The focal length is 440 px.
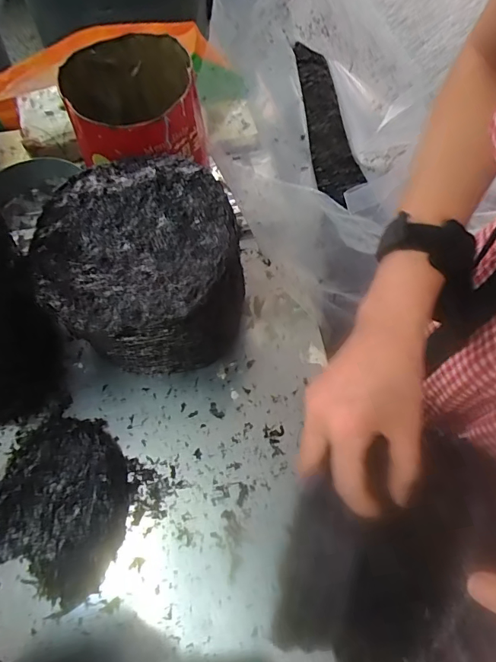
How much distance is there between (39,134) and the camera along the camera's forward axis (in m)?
0.64

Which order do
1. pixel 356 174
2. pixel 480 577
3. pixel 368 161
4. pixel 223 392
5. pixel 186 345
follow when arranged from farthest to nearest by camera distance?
pixel 356 174 → pixel 368 161 → pixel 223 392 → pixel 186 345 → pixel 480 577

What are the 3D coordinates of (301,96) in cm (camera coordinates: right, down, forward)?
(9.8, -42.9, 80.9)

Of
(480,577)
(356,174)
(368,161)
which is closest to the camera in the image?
(480,577)

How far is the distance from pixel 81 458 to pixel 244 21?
2.513 feet

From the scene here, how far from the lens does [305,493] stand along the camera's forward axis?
285 millimetres

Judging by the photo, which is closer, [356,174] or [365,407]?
[365,407]

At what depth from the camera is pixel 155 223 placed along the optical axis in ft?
1.42

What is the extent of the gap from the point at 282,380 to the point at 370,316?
0.24 meters

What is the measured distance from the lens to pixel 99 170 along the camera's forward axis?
0.46 meters

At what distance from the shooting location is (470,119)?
0.993 ft

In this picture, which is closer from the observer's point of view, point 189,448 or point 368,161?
point 189,448

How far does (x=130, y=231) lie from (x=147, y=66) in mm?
296

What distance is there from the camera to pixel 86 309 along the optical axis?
40.3 centimetres

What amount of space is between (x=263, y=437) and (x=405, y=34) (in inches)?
83.37

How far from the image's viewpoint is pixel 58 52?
2.345 feet

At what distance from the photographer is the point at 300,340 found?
0.57 meters

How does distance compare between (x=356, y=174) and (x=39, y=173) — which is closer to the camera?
(x=39, y=173)

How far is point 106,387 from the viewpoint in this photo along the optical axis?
1.778 feet

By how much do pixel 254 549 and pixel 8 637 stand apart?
0.25 m

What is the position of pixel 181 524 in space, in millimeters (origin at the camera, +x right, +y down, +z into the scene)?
(-71, 205, 469)

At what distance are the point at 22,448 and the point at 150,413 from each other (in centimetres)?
14.6

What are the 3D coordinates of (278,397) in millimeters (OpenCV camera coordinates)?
(37, 79, 527)
